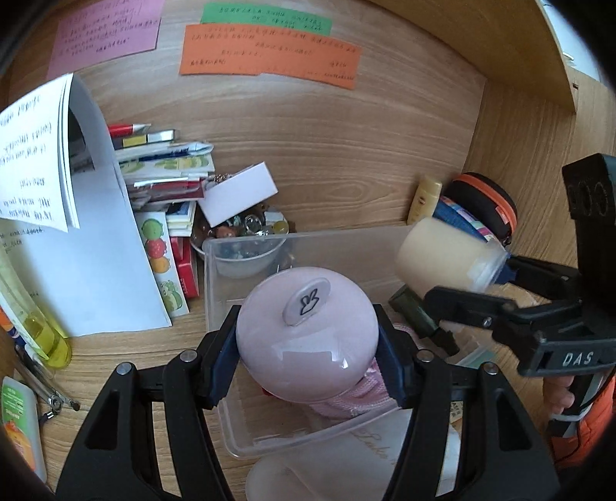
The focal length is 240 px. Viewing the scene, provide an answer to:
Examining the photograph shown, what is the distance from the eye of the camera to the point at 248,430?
5.19 inches

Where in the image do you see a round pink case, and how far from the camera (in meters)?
[306, 333], 0.080 meters

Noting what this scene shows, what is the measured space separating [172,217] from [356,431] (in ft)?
0.65

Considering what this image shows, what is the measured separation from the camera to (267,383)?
0.254 feet

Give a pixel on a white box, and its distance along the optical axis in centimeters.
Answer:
(241,199), 20.9 centimeters

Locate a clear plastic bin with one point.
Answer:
(216, 278)

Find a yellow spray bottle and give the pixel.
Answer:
[35, 324]

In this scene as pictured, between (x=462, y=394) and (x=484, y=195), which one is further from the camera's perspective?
(x=484, y=195)

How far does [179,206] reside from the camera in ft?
0.56

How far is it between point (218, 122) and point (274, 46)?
108 mm

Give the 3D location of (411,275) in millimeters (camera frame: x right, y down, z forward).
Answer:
(70, 18, 149)

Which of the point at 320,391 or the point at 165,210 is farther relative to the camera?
the point at 165,210

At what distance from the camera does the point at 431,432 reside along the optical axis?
0.04 meters

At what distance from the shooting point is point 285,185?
0.986ft

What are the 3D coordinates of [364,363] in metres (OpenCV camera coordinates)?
(0.021, 0.044, 0.081)

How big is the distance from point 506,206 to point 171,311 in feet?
1.66

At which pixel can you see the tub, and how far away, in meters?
(447, 256), 0.129 meters

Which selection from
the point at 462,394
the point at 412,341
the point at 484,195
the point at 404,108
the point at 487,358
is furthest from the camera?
the point at 484,195

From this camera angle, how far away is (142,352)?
160 millimetres

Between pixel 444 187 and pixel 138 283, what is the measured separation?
0.53 m

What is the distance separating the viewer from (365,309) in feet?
0.30

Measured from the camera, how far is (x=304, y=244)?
0.22 metres
